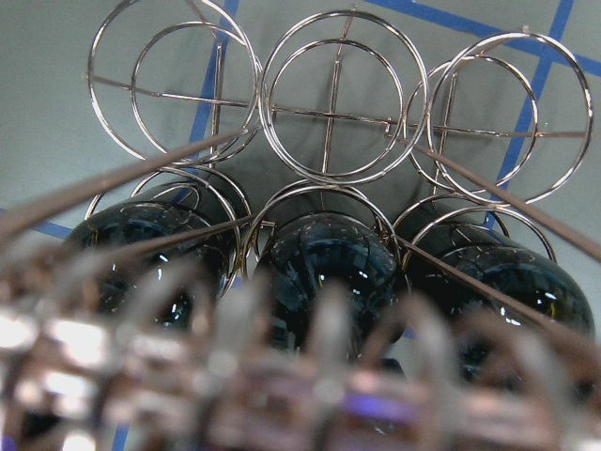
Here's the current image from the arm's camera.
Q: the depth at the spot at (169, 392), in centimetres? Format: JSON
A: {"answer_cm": 11.9}
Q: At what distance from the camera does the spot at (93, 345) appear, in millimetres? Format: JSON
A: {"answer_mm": 110}
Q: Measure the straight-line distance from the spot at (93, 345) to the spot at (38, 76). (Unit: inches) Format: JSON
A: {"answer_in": 11.8}
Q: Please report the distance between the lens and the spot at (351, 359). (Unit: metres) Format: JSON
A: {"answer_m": 0.147}
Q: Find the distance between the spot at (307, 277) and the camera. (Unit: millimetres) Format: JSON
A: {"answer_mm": 178}
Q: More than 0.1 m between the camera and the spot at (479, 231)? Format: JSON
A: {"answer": true}
